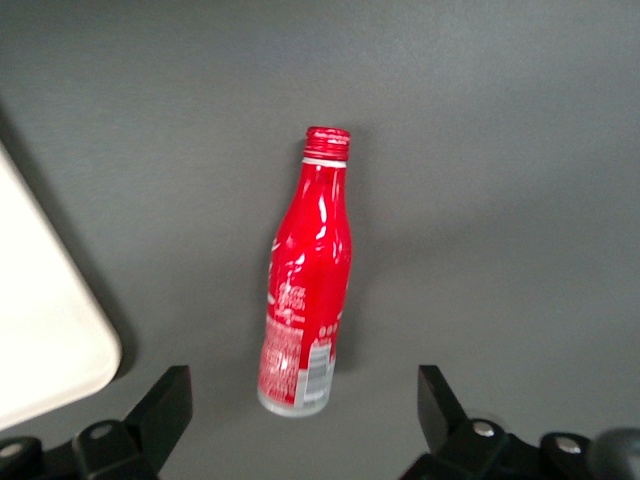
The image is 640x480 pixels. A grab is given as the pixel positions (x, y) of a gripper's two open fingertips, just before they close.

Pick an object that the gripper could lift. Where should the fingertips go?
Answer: [[253, 263], [362, 276]]

